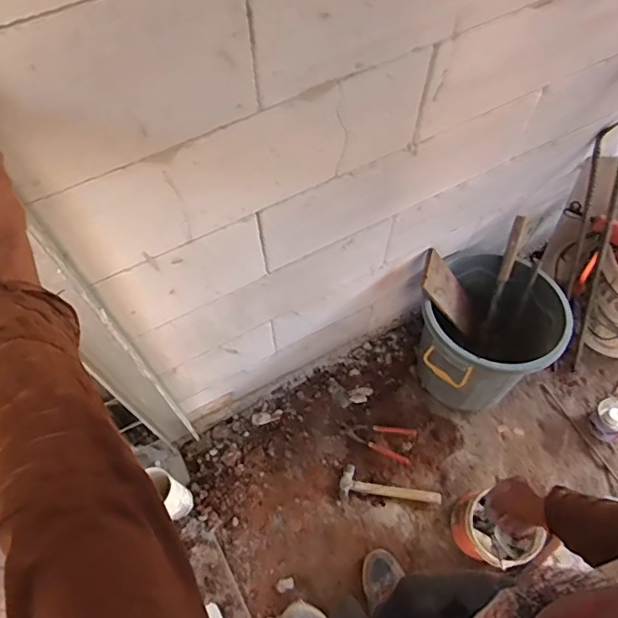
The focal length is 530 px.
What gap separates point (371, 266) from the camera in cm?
129.0

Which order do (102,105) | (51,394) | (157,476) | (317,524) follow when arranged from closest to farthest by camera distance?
(51,394), (102,105), (157,476), (317,524)

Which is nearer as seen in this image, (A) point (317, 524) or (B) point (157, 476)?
(B) point (157, 476)

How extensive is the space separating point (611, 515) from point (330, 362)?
1.117m

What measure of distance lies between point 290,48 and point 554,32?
52.2cm

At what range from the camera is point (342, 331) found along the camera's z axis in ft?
5.037

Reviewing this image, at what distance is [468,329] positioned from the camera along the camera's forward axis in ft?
5.066

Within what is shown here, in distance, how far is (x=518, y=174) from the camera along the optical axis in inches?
49.43

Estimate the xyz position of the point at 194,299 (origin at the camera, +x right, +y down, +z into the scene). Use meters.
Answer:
(-0.211, -0.018, 0.983)

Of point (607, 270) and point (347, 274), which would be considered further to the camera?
point (607, 270)

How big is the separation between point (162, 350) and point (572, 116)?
1013 mm

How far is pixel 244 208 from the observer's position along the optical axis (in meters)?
0.843

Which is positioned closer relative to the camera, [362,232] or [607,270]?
[362,232]

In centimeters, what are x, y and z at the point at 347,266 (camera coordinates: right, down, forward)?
(8.8, -9.7, 122.5)

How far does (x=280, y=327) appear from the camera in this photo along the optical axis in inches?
50.94

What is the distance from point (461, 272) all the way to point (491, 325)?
0.176 metres

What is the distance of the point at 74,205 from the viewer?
661 mm

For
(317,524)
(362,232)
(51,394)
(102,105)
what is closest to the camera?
(51,394)

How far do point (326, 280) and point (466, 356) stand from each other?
390 millimetres

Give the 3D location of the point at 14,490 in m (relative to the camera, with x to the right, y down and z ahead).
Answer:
(-0.185, 0.114, 0.334)

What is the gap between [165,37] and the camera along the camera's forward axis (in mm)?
538

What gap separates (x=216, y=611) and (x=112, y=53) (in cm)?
120.8

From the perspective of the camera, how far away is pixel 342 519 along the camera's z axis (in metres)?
1.434
